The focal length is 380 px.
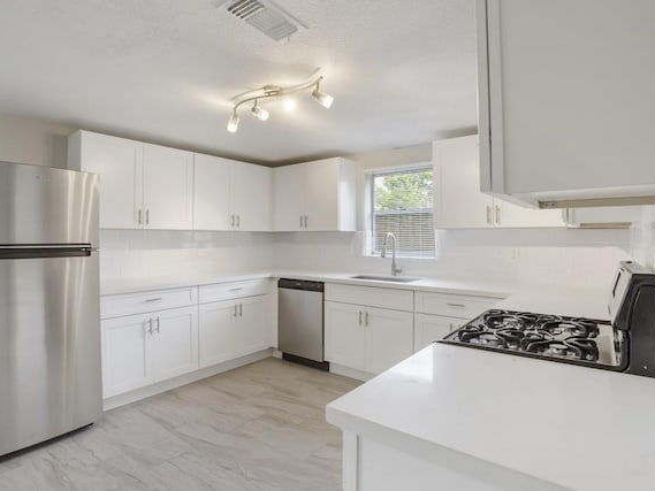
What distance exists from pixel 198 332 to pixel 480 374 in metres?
2.94

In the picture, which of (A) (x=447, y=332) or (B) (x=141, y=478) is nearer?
(B) (x=141, y=478)

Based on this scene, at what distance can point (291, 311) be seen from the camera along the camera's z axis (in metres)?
3.91

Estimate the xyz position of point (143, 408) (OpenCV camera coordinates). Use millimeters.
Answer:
(-1435, 1273, 2931)

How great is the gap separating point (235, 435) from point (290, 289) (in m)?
1.63

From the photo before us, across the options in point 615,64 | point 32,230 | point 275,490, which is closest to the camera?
point 615,64

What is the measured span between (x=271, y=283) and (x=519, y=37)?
3691 mm

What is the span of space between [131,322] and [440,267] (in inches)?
108

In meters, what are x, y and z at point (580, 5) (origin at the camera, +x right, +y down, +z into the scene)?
(0.40, -0.38, 0.59)

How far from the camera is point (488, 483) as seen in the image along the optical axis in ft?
2.07

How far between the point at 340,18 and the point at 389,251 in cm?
268

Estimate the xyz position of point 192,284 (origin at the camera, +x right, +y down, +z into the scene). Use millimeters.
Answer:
(-1202, 350, 3359)

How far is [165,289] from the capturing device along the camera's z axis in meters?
3.17

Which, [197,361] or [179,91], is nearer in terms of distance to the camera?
[179,91]

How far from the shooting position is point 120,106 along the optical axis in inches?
105

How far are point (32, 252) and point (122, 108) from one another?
3.80ft

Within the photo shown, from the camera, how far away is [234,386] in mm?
3354

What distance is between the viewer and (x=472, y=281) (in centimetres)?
333

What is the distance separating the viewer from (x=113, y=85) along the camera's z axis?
2316mm

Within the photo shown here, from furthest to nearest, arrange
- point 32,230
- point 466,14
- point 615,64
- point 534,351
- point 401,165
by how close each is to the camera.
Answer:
point 401,165
point 32,230
point 466,14
point 534,351
point 615,64

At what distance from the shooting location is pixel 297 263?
15.5 feet

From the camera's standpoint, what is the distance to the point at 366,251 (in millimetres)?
4180

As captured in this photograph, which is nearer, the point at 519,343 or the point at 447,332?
the point at 519,343
